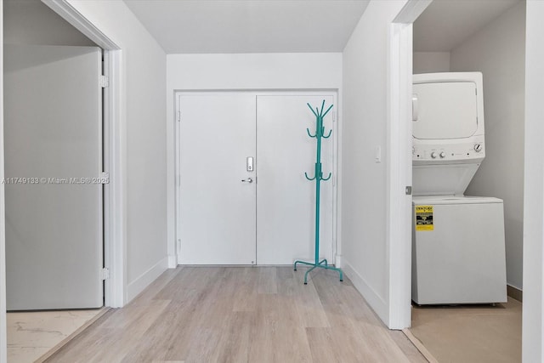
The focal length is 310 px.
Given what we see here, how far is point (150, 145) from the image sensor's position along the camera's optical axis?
9.44 feet

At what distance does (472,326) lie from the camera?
79.3 inches

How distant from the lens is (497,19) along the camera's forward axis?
2.68 meters

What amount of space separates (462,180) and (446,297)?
0.91m

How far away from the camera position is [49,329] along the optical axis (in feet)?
6.40

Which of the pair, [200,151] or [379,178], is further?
[200,151]

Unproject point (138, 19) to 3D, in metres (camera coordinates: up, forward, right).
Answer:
(1.36, 2.60, -1.12)

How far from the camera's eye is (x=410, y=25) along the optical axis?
1913mm

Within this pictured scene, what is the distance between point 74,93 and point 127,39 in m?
0.61

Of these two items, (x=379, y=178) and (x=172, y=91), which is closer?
(x=379, y=178)

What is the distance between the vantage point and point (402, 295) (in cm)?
194

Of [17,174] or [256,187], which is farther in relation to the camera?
[256,187]

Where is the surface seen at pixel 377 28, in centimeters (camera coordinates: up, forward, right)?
(109, 220, 75)

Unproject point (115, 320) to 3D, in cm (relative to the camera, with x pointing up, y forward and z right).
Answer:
(-93, 208, -106)

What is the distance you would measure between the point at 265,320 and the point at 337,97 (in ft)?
7.76

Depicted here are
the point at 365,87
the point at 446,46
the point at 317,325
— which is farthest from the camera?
the point at 446,46

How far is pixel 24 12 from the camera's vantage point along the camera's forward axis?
248 centimetres

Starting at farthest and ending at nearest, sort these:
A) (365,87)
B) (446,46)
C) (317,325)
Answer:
(446,46) > (365,87) > (317,325)

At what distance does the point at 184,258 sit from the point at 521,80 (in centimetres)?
352

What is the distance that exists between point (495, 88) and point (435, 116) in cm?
88

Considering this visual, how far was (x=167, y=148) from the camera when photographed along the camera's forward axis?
3.31 m

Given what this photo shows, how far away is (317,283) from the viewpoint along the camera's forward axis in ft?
9.29

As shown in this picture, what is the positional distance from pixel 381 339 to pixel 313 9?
2.41m
